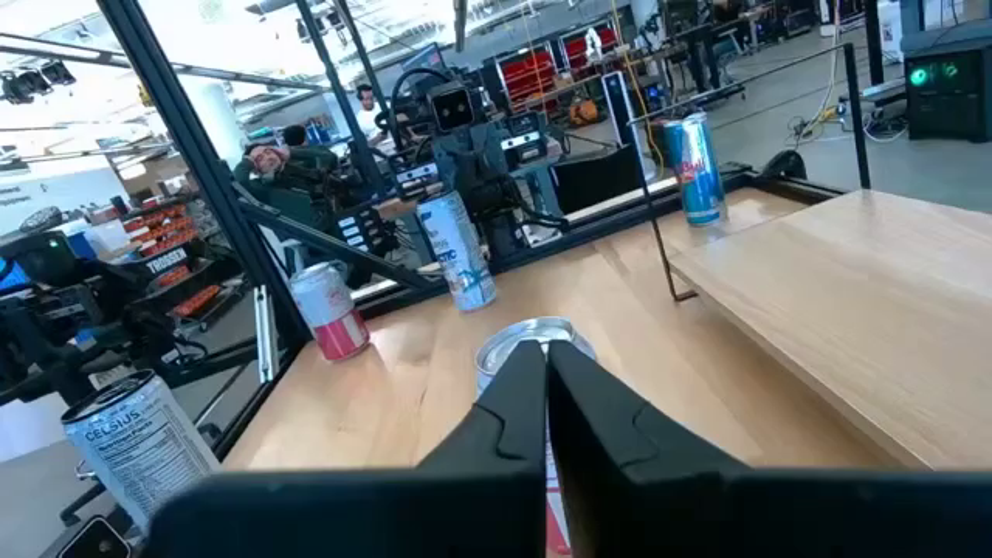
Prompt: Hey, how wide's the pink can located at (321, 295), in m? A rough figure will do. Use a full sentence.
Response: To grasp the pink can located at (321, 295), the gripper must open about 0.06 m.

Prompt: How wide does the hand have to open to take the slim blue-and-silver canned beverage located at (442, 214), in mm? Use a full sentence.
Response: The slim blue-and-silver canned beverage located at (442, 214) has a width of 56 mm.

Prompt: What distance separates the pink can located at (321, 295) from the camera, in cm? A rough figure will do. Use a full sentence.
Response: The pink can located at (321, 295) lies at roughly 65 cm from the camera.

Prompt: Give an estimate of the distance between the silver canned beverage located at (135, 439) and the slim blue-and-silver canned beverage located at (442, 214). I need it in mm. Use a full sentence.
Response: Between the silver canned beverage located at (135, 439) and the slim blue-and-silver canned beverage located at (442, 214), the distance is 395 mm.

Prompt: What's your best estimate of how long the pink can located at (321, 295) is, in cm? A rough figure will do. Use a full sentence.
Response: Judging from the image, the pink can located at (321, 295) is about 12 cm long.

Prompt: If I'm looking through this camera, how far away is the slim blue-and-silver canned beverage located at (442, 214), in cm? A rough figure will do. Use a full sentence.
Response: The z-distance from the camera to the slim blue-and-silver canned beverage located at (442, 214) is 62 cm.

